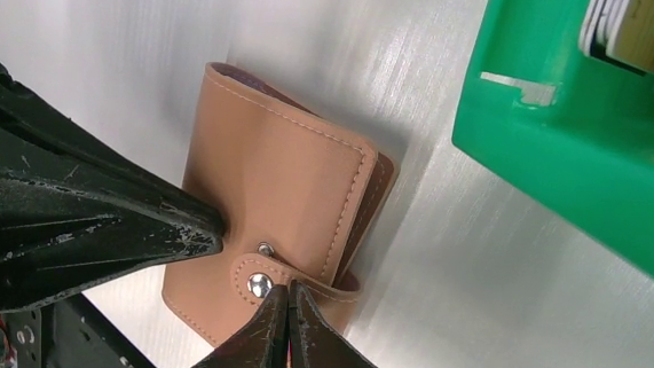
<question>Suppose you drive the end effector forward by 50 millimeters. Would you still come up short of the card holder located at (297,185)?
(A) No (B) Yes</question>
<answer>A</answer>
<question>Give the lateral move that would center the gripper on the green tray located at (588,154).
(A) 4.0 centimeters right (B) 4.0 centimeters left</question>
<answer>A</answer>
